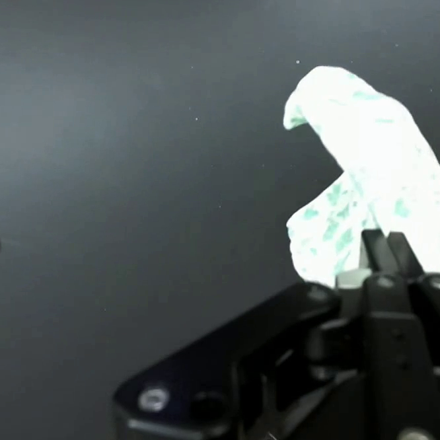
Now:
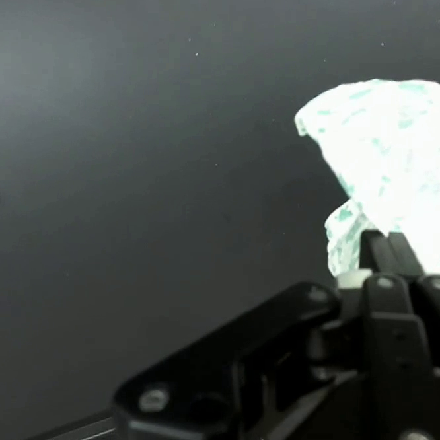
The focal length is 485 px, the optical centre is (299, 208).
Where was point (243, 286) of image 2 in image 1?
[250, 307]
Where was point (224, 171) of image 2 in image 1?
[225, 210]
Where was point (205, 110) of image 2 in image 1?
[205, 162]
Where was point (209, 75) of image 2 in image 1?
[206, 134]
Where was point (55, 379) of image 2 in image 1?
[99, 400]
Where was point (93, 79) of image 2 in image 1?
[114, 146]
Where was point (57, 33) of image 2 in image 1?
[84, 113]
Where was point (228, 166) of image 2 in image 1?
[228, 206]
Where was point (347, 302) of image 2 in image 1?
on the gripper
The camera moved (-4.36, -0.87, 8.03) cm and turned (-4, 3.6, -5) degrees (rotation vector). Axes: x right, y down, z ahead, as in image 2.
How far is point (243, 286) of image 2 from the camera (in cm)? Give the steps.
In image 1: (250, 307)
Lens distortion: small
Without the rotation = (250, 307) rotated by (4, -3.6, 5) degrees = (213, 267)
Shift in x = 213 − 243 = -30 px
Pixels from centre = 213 − 299 = -86 px
Depth = (focal length × move right − pixels from centre × move ahead) / shift = (485 × (-4.36) − (-86) × 8.03) / (-30) = (-2114.6 − (-690.58)) / (-30) = -1424.02 / (-30) = 47.5 cm
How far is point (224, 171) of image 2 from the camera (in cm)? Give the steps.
In image 1: (225, 210)
Lens distortion: small
Without the rotation = (225, 210) rotated by (4, -3.6, 5) degrees = (195, 168)
Shift in x = 195 − 224 = -29 px
Pixels from centre = 195 − 299 = -104 px
Depth = (focal length × move right − pixels from centre × move ahead) / shift = (485 × (-4.36) − (-104) × 8.03) / (-29) = (-2114.6 − (-835.12)) / (-29) = -1279.48 / (-29) = 44.1 cm
